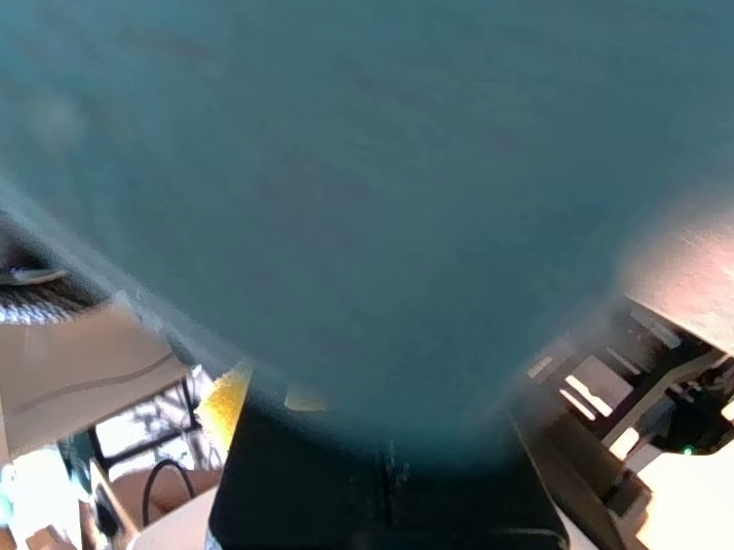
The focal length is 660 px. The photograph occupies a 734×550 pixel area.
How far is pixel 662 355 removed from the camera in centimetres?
101.3

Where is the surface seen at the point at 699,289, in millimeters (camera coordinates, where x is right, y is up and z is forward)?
(141, -6, 301)

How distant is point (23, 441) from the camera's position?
163.9cm

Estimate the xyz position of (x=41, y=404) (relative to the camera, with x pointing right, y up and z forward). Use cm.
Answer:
(-84.5, -33.8, 164.1)

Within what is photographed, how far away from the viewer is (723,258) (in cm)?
29.1

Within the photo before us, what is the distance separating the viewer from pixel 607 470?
519 mm

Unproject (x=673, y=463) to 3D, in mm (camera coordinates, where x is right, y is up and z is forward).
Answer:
(470, -290, 1095)

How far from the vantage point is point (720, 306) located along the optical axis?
0.973 feet

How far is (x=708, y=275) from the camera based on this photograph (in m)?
0.297

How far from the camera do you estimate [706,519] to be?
3.548 feet

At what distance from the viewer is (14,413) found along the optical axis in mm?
1590

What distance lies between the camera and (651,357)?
1019 mm
